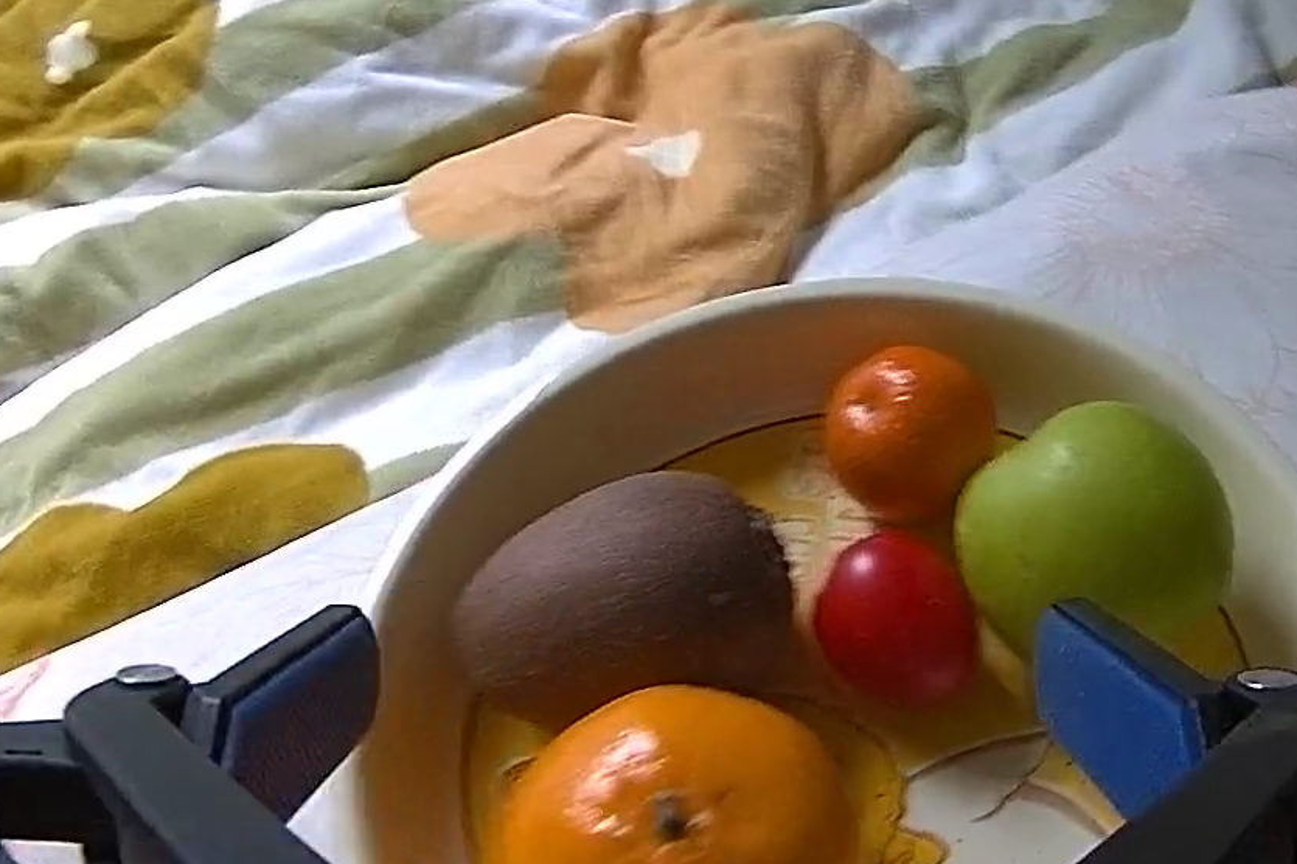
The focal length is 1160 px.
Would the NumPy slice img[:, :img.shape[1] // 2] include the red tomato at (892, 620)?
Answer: No.
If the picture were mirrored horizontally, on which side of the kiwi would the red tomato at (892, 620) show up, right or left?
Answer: Left.
